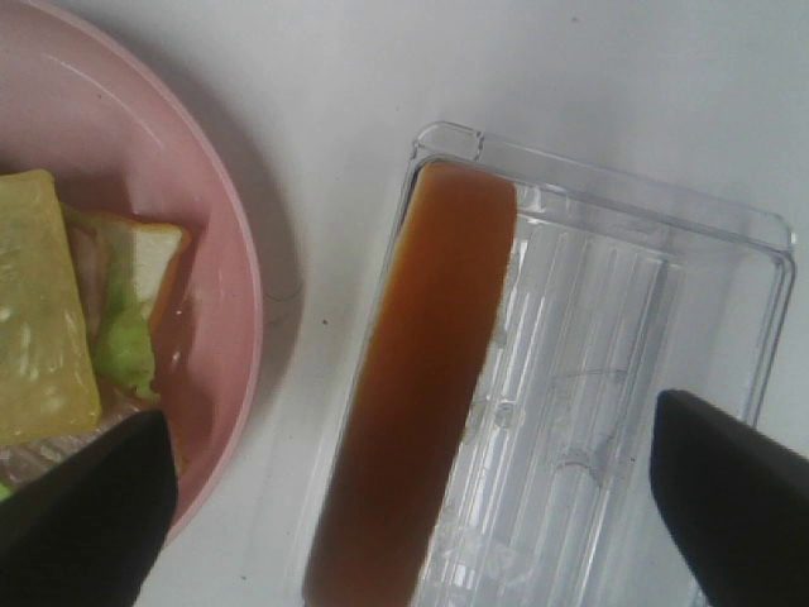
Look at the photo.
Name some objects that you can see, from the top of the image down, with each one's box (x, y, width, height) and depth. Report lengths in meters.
- pink plate: [0, 1, 263, 535]; 0.230 m
- clear plastic tray: [401, 123, 393, 484]; 0.270 m
- brown rectangular bar: [303, 162, 213, 445]; 0.115 m
- sandwich: [0, 169, 190, 299]; 0.200 m

